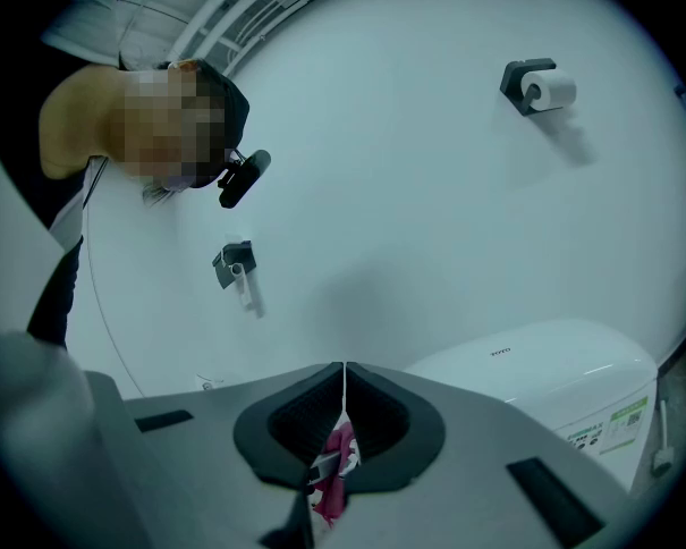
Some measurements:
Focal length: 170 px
How much distance separates the camera from pixel (452,165)?
Answer:
About 304 mm from the camera.
In terms of distance to the camera, which is greater: pixel (432,296) or pixel (319,126)?
Answer:
Probably pixel (319,126).
distance pixel (499,253) and pixel (319,126)
Answer:
My estimate is 610 mm.
Which is the more faraway one, pixel (227,229) or pixel (407,218)?
Answer:
The farther one is pixel (227,229).
